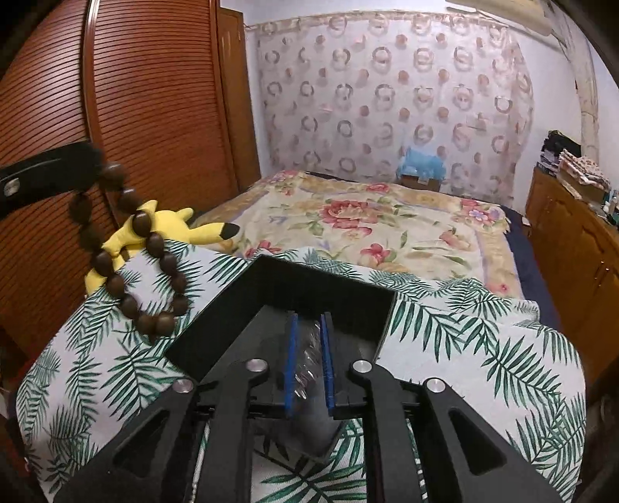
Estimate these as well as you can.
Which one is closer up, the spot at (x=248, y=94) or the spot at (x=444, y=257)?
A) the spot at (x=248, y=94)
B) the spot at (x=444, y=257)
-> B)
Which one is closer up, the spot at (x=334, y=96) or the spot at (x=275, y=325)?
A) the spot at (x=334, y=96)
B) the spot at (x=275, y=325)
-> B)
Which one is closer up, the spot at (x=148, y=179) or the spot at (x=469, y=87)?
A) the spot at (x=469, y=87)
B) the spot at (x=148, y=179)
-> B)
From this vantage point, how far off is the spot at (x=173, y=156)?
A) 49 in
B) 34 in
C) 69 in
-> B)
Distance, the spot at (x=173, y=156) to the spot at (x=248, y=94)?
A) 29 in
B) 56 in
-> B)
